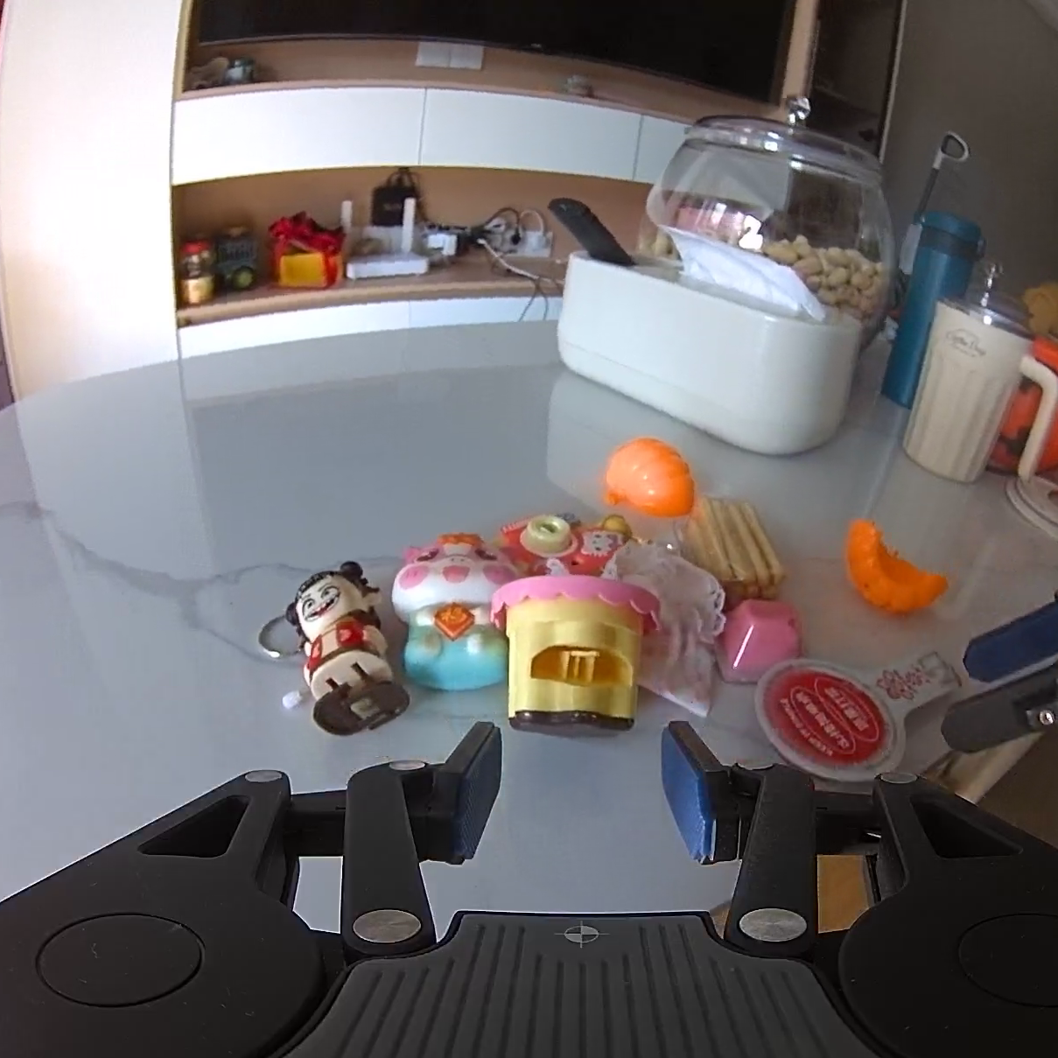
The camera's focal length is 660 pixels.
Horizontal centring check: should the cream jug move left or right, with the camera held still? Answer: left
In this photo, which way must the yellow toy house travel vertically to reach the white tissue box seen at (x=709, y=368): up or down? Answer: up
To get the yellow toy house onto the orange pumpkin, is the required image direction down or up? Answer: up
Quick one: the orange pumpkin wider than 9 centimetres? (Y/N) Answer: N
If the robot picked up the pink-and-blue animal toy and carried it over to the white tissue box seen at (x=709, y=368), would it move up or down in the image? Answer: up
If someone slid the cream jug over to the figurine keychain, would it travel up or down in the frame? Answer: down
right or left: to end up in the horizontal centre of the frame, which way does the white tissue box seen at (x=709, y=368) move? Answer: left
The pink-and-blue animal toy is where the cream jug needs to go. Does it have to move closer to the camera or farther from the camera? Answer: closer
